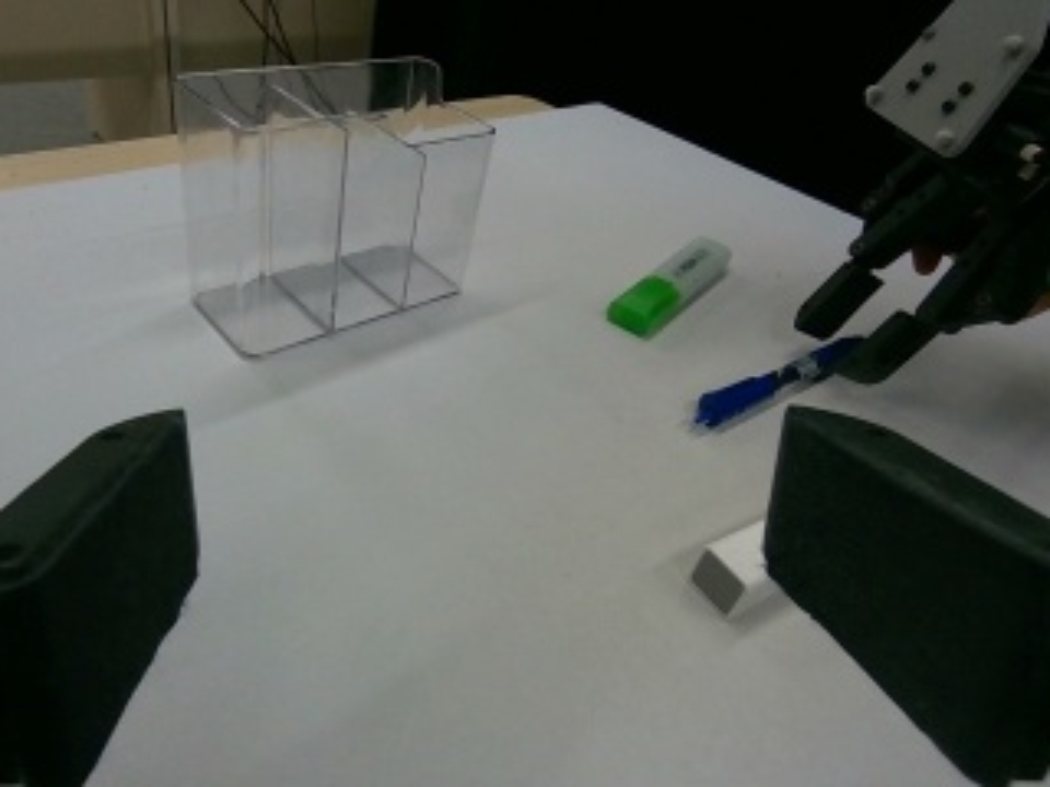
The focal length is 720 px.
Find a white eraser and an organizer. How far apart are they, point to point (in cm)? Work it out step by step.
White eraser: at (733, 582), depth: about 22.8 cm
Organizer: at (333, 155), depth: about 27.0 cm
Offset across the image: about 20.2 cm
Depth offset = 27.0 - 22.8 = 4.2 cm
Distance = sqrt(offset across the image^2 + depth offset^2) = sqrt(20.2^2 + 4.2^2) = 20.6 cm
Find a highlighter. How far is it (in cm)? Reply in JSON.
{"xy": [644, 306], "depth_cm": 36.7}
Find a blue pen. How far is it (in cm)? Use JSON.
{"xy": [733, 401], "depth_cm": 31.9}
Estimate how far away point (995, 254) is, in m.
0.290
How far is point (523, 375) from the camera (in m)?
0.327
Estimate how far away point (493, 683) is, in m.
0.207
